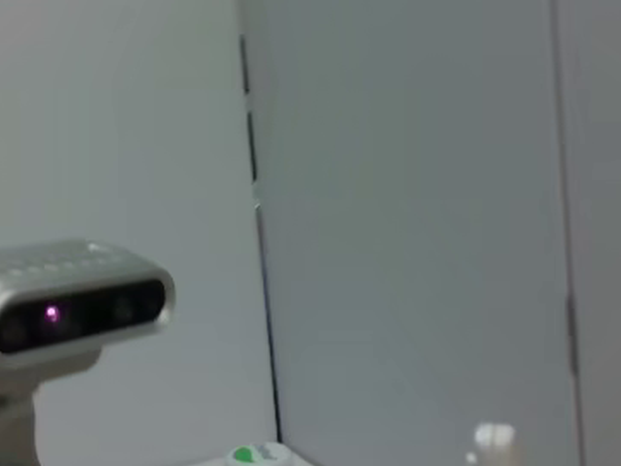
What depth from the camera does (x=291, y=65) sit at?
85.5cm

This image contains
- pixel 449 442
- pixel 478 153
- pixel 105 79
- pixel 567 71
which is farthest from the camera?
pixel 105 79

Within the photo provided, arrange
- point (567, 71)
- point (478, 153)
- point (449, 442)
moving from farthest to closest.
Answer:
point (449, 442)
point (478, 153)
point (567, 71)

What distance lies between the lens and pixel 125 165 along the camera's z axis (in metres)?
0.895

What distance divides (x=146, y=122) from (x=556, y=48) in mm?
424

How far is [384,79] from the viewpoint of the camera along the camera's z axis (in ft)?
2.415

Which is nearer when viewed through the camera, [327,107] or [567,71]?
[567,71]

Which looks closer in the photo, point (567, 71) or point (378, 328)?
point (567, 71)

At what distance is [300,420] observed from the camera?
948mm

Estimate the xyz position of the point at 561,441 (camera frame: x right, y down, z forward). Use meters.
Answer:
(0.149, 0.123, 0.634)

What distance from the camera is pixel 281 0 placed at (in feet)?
2.793

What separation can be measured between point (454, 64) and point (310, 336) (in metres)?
0.326

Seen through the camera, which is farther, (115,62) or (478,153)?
(115,62)

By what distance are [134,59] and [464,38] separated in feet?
1.128

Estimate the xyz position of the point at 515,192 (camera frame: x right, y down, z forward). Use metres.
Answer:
(0.124, -0.025, 0.632)

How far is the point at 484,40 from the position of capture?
0.632 metres

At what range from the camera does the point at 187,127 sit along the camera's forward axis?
0.915 meters

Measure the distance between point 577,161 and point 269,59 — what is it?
1.223ft

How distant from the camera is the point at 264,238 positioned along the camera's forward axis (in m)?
0.954

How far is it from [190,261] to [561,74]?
1.461 feet

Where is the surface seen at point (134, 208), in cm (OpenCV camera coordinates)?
(-15.4, -2.2, 90.3)

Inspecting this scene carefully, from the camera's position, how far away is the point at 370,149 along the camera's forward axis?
0.768 meters
